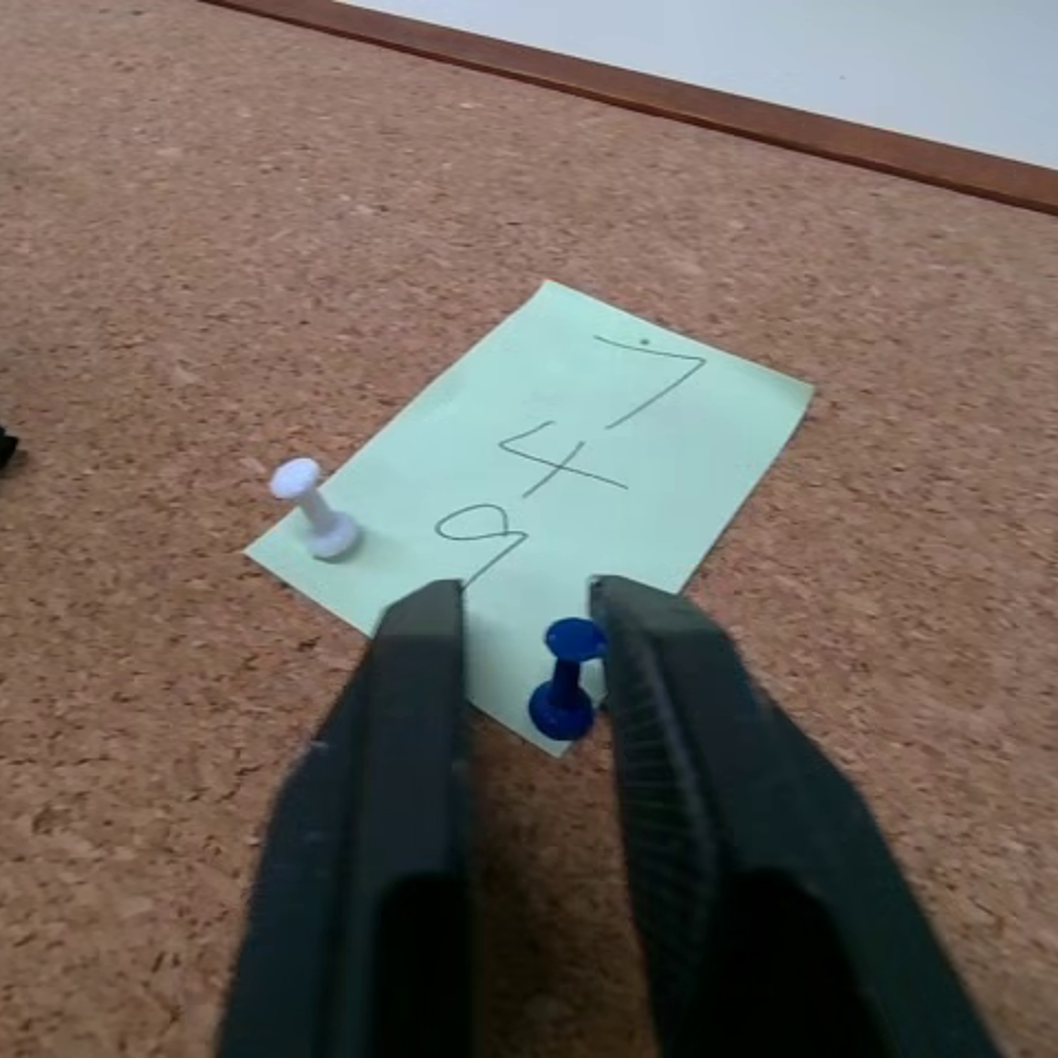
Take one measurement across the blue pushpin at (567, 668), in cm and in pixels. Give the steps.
True span ≈ 1.4 cm
Edge pixels: (556, 740), (575, 618)
Span in the image = √((575 − 556)² + (740 − 618)²) = 123 px
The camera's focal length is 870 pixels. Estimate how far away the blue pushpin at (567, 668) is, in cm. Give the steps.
Depth = focal length × true span ÷ span in the image = 870 × 1.4 ÷ 123 = 9.9 cm
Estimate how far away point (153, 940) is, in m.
0.08
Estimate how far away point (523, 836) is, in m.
0.09
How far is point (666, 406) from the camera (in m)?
0.14
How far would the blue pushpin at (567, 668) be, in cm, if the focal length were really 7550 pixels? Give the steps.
Depth = focal length × true span ÷ span in the image = 7550 × 1.4 ÷ 123 = 85.9 cm
